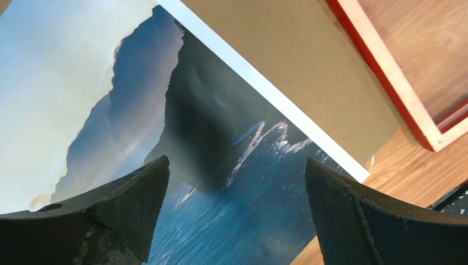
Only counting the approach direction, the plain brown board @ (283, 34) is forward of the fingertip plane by 16.0 cm.
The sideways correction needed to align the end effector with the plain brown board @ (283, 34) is 4.8 cm to the right.
